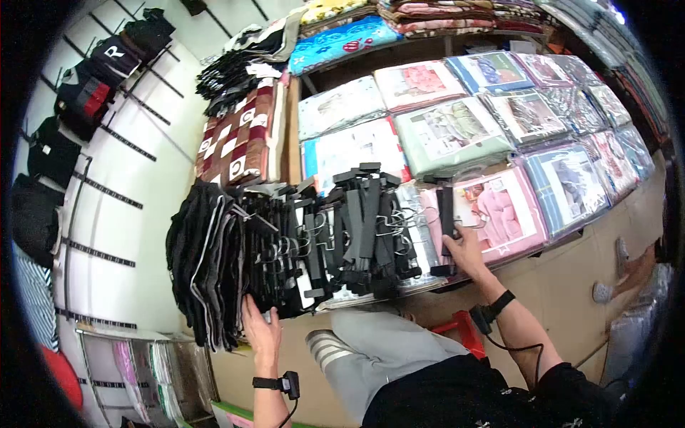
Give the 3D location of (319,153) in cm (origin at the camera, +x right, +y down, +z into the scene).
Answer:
(-9.8, -21.3, 78.6)

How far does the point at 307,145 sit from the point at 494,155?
68.5 centimetres

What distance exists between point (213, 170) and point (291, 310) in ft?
2.13

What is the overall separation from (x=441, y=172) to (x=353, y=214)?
29.2cm

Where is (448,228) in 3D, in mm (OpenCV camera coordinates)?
(273, 45, 538)

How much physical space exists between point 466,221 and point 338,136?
542 mm

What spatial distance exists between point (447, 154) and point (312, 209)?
460 mm

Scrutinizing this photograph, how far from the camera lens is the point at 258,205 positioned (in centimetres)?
60.1

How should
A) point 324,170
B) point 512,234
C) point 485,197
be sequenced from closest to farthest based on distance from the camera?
point 512,234 → point 485,197 → point 324,170

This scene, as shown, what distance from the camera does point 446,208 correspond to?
1.835 feet

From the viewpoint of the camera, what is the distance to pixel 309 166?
2.568 ft

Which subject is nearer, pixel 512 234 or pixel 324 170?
pixel 512 234

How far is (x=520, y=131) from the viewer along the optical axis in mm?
538

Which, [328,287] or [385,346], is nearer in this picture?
[385,346]

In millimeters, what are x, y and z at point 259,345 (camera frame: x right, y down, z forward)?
(-194, 301, 399)

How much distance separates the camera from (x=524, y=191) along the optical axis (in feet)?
1.67

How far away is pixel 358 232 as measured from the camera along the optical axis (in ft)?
1.62

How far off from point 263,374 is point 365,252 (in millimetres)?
358

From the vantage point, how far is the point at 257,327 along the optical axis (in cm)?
42.6

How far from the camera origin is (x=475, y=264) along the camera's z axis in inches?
16.13

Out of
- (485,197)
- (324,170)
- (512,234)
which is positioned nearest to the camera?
(512,234)

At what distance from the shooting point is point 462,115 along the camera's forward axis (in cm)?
63.1

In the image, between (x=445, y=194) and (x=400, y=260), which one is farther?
(x=445, y=194)
